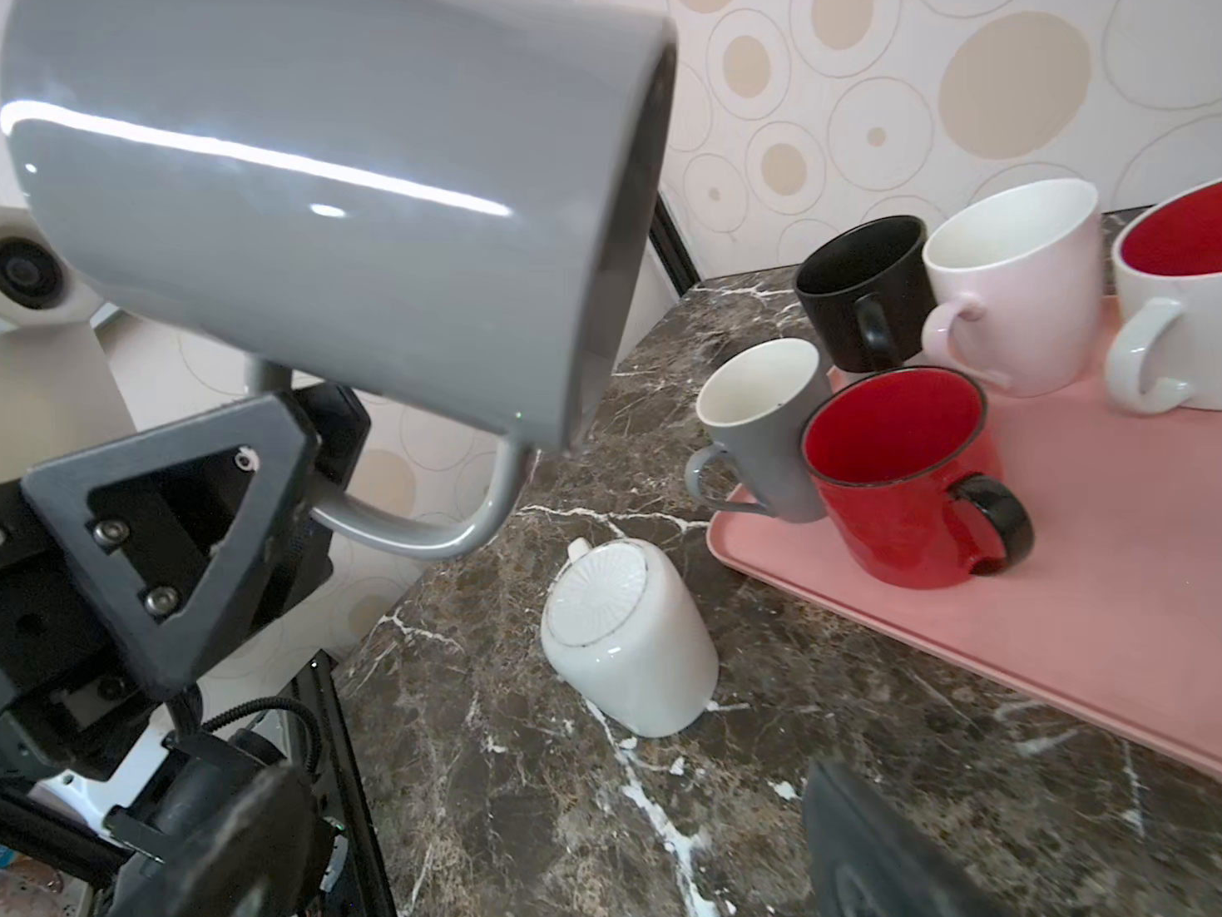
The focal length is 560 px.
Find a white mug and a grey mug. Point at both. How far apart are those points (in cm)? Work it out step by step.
White mug: pixel (625, 636), depth ≈ 30.4 cm
Grey mug: pixel (752, 394), depth ≈ 39.6 cm
Difference in the image plane ≈ 16.9 cm
Depth difference = 39.6 - 30.4 = 9.2 cm
Straight-line distance = √(difference in the image plane² + depth difference²) = √(16.9² + 9.2²) = 19.2 cm
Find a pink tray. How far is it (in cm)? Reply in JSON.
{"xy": [1174, 612], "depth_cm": 24.2}
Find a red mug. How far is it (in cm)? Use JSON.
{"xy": [897, 446], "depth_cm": 33.5}
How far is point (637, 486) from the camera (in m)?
0.555
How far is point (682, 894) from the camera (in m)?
0.282
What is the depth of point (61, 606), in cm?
14.7
